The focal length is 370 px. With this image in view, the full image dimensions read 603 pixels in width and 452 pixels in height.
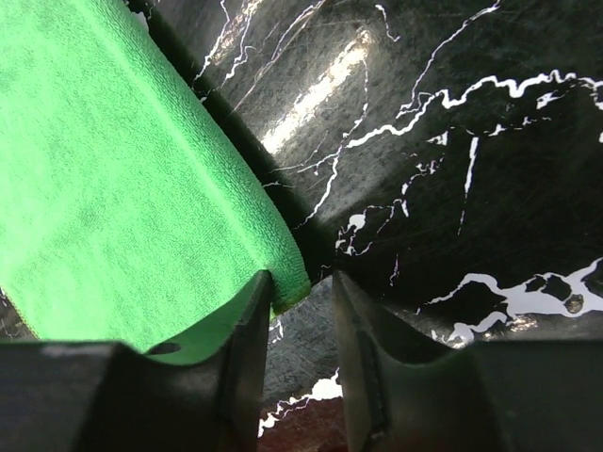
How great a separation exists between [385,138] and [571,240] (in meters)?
0.065

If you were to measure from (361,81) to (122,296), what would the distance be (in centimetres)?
18.6

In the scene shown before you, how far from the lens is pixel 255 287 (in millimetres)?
121

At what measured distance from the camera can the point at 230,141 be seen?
0.513 ft

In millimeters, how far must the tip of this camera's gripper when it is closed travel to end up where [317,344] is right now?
39

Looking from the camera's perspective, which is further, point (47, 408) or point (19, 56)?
point (19, 56)

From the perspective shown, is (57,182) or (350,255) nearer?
(350,255)

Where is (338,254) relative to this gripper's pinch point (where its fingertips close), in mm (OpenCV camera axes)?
(15, -9, 0)

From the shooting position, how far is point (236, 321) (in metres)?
0.091

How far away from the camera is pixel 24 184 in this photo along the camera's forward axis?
0.801 ft

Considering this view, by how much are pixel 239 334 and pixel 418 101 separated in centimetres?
9.0

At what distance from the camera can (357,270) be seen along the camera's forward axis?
0.147m

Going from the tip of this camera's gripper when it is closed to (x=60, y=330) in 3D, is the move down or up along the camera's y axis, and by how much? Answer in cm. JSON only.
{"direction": "down", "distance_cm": 5.5}

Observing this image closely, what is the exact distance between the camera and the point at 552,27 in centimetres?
9.7

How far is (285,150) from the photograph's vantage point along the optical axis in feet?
0.485

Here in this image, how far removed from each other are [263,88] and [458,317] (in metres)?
0.114

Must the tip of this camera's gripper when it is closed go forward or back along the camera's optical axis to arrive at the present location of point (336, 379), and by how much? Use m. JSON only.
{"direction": "forward", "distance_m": 0.021}

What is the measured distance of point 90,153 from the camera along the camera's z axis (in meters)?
0.201

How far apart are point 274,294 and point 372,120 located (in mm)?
78

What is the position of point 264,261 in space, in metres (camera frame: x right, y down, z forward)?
(-0.017, 0.013, 0.151)

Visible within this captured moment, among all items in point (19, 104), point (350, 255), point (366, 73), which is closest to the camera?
point (366, 73)

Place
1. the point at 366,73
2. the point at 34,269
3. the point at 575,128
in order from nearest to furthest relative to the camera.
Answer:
1. the point at 575,128
2. the point at 366,73
3. the point at 34,269

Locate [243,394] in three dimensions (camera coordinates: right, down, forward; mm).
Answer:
(-13, 35, 77)

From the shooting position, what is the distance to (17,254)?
27.3 centimetres

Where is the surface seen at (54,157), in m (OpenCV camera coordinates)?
(-0.151, -0.043, 0.219)

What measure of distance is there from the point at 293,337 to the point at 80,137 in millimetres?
158

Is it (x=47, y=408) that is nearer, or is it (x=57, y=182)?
(x=47, y=408)
